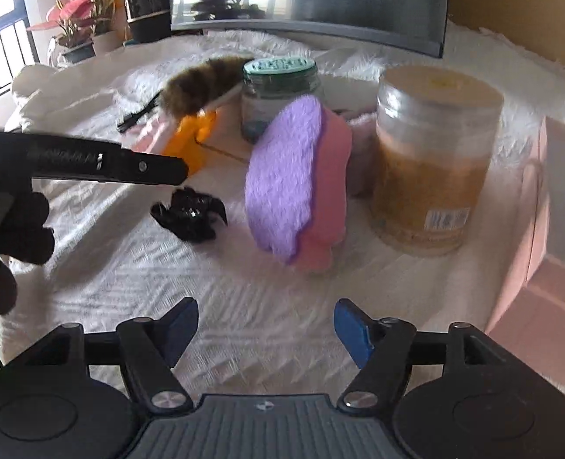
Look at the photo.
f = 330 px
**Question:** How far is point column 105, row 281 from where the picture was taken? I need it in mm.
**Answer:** 198mm

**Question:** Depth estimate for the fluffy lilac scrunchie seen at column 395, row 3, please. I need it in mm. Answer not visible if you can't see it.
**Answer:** not visible

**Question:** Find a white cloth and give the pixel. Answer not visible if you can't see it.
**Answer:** column 261, row 295

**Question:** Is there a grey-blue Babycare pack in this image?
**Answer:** no

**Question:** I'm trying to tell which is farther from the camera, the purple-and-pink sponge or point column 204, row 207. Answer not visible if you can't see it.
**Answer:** point column 204, row 207

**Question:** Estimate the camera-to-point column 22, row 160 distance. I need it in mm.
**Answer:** 108mm

